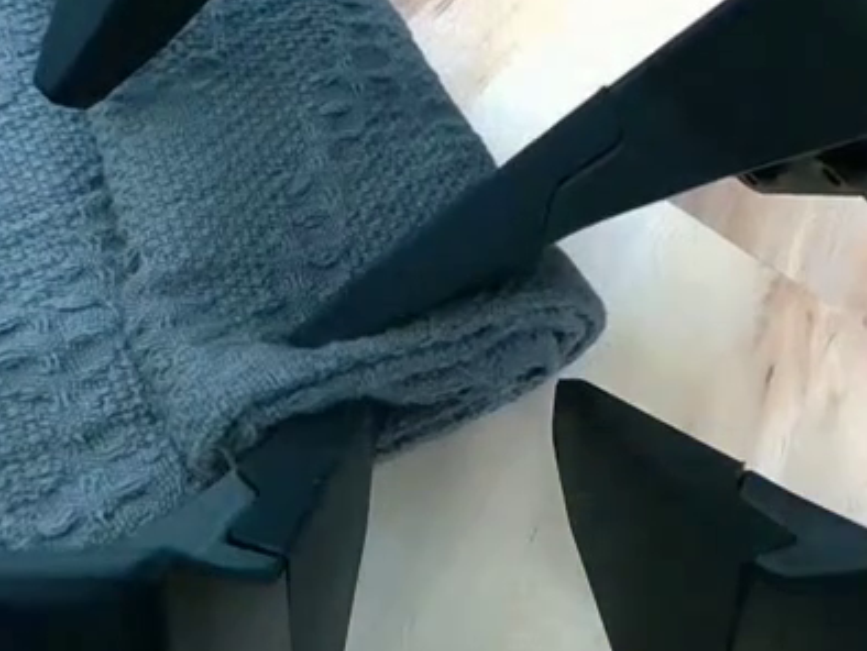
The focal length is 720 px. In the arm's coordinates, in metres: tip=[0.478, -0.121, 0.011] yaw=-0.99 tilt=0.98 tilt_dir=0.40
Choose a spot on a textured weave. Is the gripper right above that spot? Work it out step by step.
Textured weave: at (12, 278)
Going straight down, the gripper lands at: (467, 424)
Error right in the image ~ -0.073 m
Error up in the image ~ 0.019 m
Image right, in the arm's axes = (cos(yaw), sin(yaw)) = (cos(-0.99), sin(-0.99)) = (0.549, -0.836)
Image up, in the arm's axes = (-sin(yaw), cos(yaw)) = (0.836, 0.549)
Move = error right * image right + error up * image up = -0.073 * (0.549, -0.836) + 0.019 * (0.836, 0.549) = (-0.024, 0.071) m
New position = tip + move = (0.478, -0.121) + (-0.024, 0.071) = (0.454, -0.050) m
Distance to move = sqrt((-0.024)**2 + 0.071**2) = 0.075 m
Lined up (within 0.02 m)? 0.075 >= 0.02, so no
